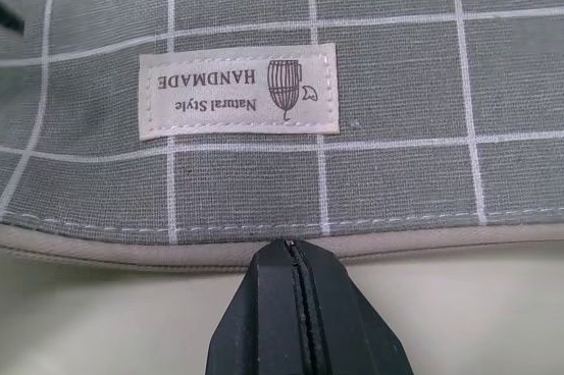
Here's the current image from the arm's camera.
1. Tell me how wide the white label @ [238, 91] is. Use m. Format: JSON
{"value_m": 0.022}
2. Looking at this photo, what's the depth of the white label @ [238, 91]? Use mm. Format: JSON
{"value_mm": 102}
